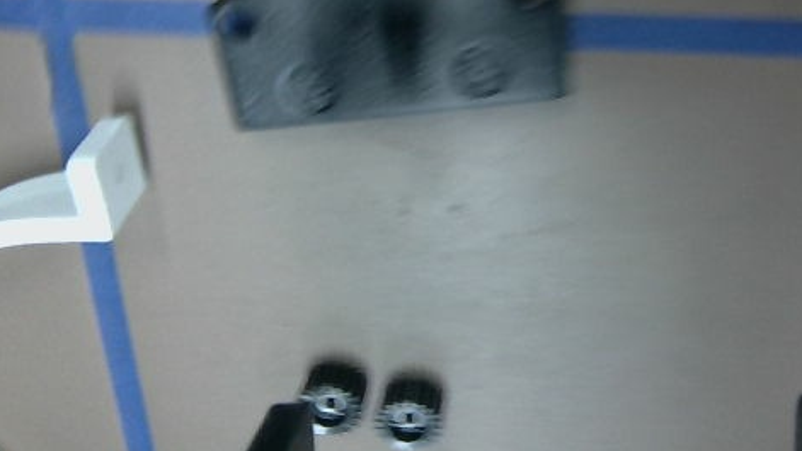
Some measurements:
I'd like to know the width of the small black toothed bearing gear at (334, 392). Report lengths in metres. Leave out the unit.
0.018
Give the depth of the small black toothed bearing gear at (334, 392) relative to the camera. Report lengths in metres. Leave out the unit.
0.251
